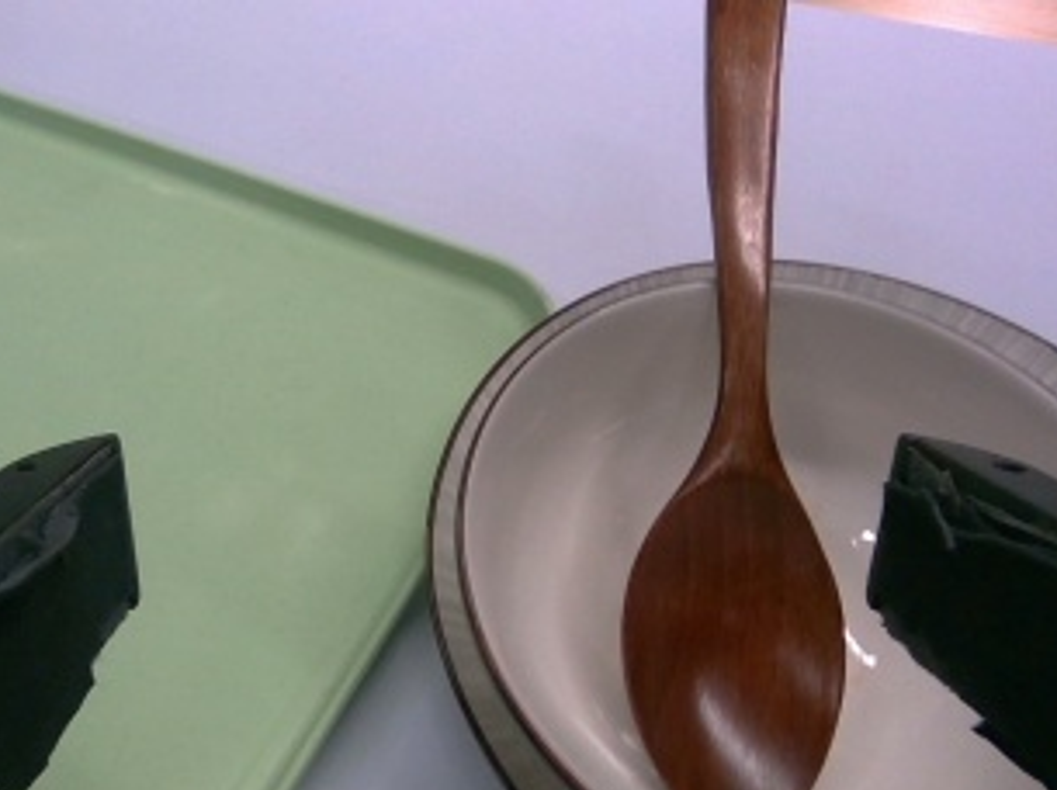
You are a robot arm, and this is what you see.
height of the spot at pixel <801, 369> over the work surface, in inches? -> 2.4 inches
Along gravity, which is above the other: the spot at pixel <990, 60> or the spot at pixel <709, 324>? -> the spot at pixel <709, 324>
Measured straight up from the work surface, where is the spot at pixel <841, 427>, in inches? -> 2.1 inches
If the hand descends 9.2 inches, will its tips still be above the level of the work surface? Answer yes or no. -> no
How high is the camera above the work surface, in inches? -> 7.6 inches
